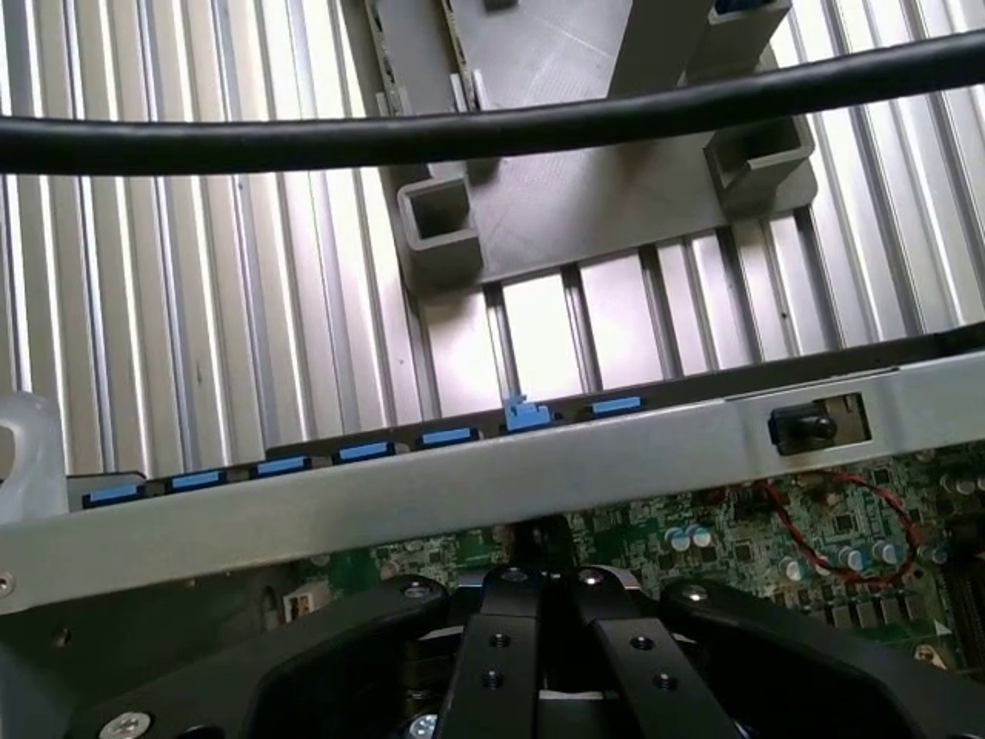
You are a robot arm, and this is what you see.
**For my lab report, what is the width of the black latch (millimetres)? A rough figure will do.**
12 mm

